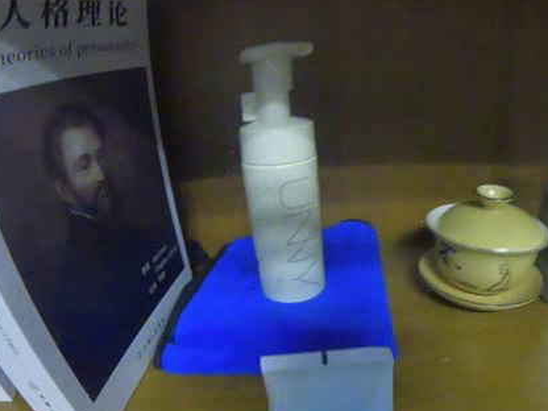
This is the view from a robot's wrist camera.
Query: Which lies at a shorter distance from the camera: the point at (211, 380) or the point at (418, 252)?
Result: The point at (211, 380)
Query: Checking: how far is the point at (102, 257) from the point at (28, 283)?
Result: About 5.7 cm
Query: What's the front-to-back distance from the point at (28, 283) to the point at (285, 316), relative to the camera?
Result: About 8.5 cm
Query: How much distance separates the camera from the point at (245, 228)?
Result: About 36.6 cm
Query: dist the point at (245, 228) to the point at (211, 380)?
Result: About 16.8 cm
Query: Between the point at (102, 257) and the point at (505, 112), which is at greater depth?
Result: The point at (505, 112)
